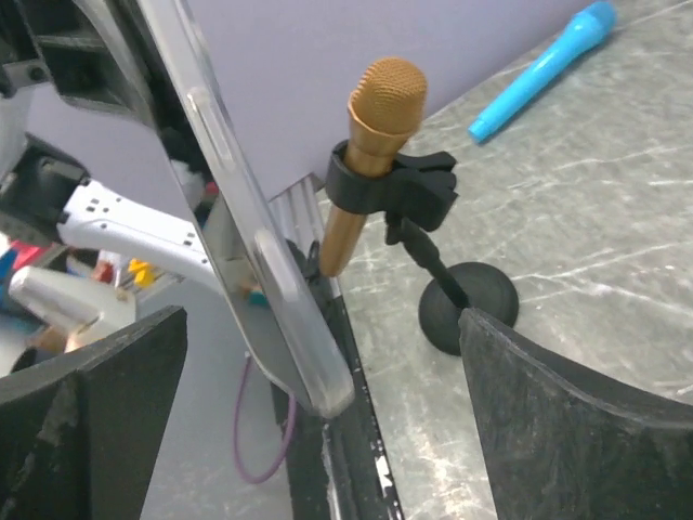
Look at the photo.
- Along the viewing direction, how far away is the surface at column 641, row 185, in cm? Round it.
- 49 centimeters.
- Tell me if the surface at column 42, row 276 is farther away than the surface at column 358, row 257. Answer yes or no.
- Yes.
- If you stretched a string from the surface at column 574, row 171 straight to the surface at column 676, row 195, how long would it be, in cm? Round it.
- 11 centimeters.
